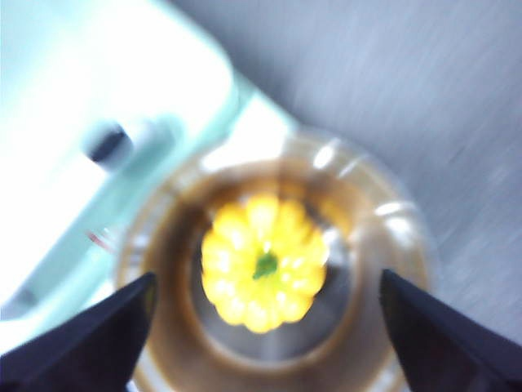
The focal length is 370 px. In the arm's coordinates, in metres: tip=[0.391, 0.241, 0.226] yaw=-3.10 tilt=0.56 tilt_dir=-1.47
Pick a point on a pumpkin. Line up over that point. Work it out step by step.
Pumpkin: at (263, 270)
Spot straight below the gripper: (273, 276)
Offset right in the image ~ -0.006 m
Offset up in the image ~ 0.003 m
Image right, in the arm's axes = (cos(yaw), sin(yaw)) = (cos(-3.10), sin(-3.10)) = (-0.999, -0.042)
Image up, in the arm's axes = (-sin(yaw), cos(yaw)) = (0.042, -0.999)
Move = offset right * image right + offset up * image up = -0.006 * (-0.999, -0.042) + 0.003 * (0.042, -0.999) = (0.006, -0.003) m
New position = tip + move = (0.391, 0.241) + (0.006, -0.003) = (0.397, 0.238) m
Length of the move = sqrt(0.006**2 + (-0.003)**2) = 0.007 m
Lined up before moving (within 0.02 m)? 0.007 < 0.02, so yes
